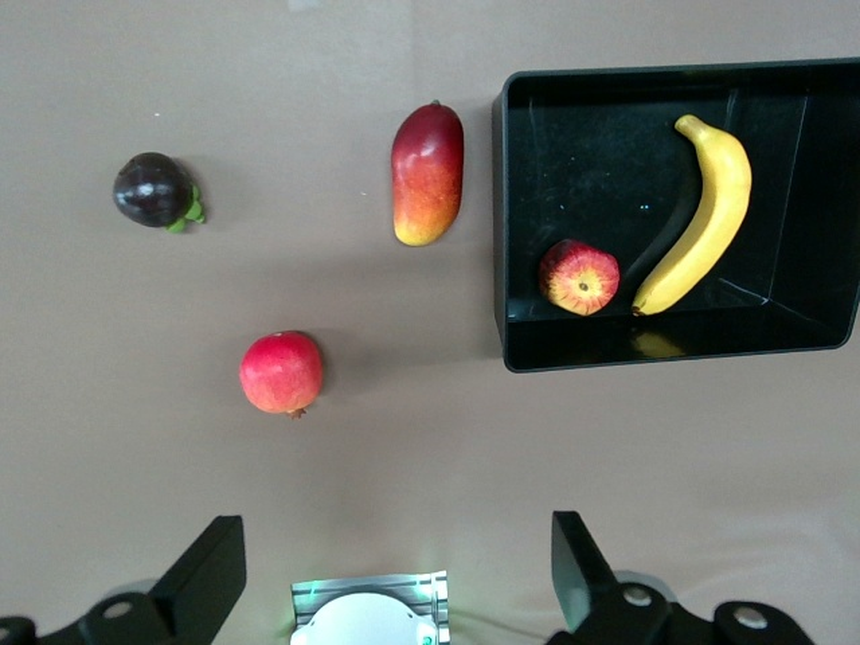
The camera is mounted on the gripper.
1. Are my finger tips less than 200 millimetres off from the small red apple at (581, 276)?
no
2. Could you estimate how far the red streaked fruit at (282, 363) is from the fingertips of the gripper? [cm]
34.4 centimetres in a straight line.
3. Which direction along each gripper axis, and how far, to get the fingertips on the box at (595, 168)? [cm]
The hand-frame displacement from the fingertips to the box at (595, 168) is 16.5 centimetres to the right, 18.6 centimetres up and 35.3 centimetres forward.
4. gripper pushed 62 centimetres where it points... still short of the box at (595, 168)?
no
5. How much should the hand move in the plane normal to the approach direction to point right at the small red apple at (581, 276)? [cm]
It's 14.2 centimetres to the right and 8.2 centimetres up in the gripper's frame.
